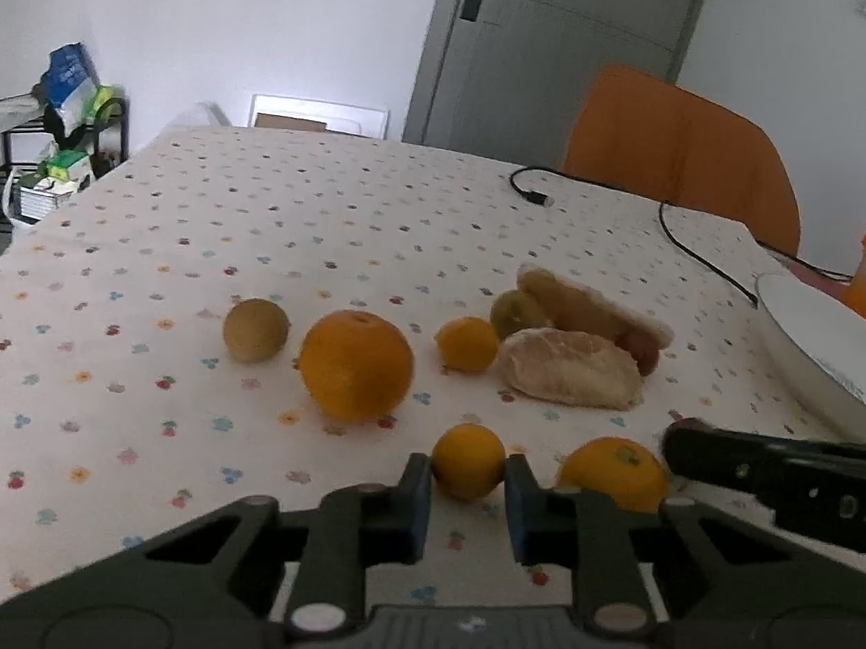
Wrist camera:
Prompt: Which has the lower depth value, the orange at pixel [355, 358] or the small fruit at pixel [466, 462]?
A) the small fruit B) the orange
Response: A) the small fruit

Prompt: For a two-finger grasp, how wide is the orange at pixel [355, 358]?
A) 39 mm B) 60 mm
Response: A) 39 mm

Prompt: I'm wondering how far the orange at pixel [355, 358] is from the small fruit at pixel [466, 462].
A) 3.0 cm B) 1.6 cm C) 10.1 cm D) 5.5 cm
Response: D) 5.5 cm

